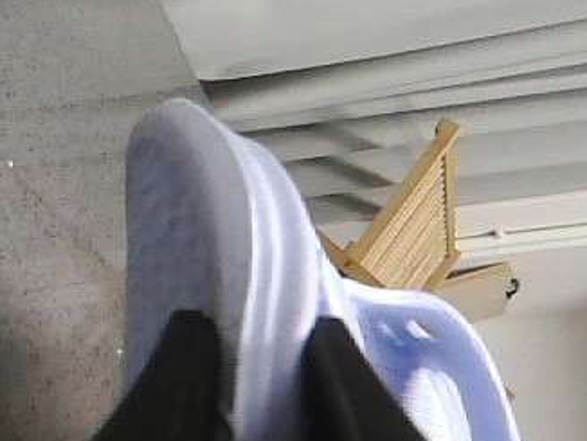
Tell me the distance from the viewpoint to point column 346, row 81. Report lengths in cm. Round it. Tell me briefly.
The camera is separated from point column 346, row 81 by 105cm.

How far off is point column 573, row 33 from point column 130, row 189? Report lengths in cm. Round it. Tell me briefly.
The straight-line distance between point column 130, row 189 and point column 573, row 33 is 91cm.

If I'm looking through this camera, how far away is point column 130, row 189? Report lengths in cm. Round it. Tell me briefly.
Measured from the camera, point column 130, row 189 is 16cm away.

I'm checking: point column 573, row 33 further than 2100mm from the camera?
no

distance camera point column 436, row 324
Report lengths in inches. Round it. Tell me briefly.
From the lens, point column 436, row 324 is about 9in away.

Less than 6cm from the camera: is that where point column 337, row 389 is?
no

